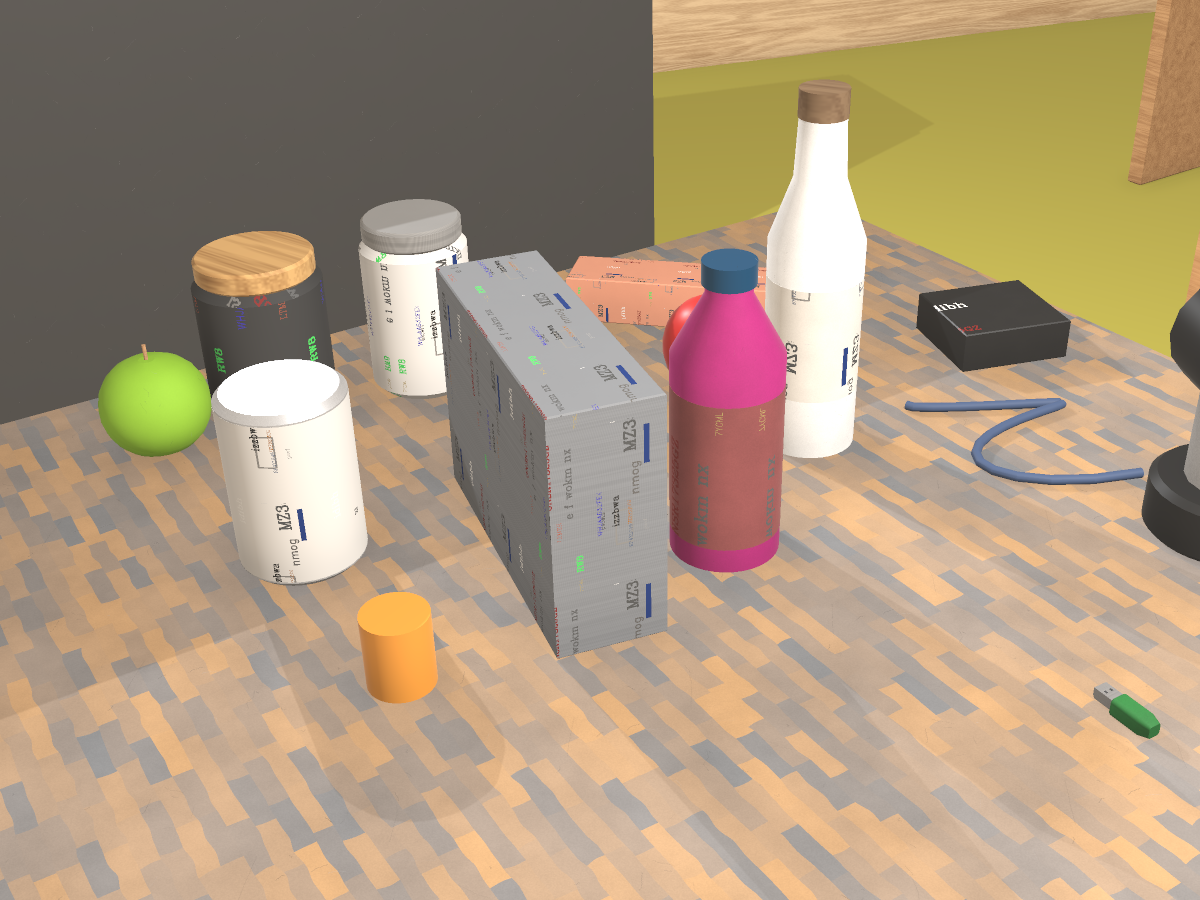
Please tell me the depth of the cylinder at pixel column 398, row 647 as seen from the camera. A rough figure will do.
0.71 metres.
Can you tell how far the jar at pixel column 259, row 303 is from the camera? A rough figure will do.
0.92 metres.
Say how far the cylinder at pixel column 398, row 647 is from the box at pixel column 557, row 450. A rough figure will do.
0.13 metres.
How much is the distance from the can at pixel column 291, row 470 to the jar at pixel column 259, row 303? A rough figure will do.
0.18 metres.
Is pixel column 1033, row 190 or is the can at pixel column 291, row 470 the farther one from the camera?
Pixel column 1033, row 190.
Is it pixel column 230, row 47 or the box at pixel column 557, row 450 that's closer to the camera?
The box at pixel column 557, row 450.
